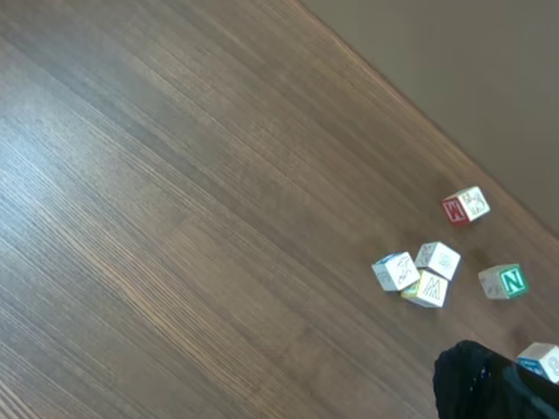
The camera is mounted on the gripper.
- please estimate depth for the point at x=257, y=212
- 0.505 metres.
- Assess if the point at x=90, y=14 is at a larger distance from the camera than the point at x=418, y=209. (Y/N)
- N.
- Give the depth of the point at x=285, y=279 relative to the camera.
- 0.500 metres.
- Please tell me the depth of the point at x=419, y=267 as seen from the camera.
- 0.532 metres.
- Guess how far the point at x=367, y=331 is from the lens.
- 0.519 metres.
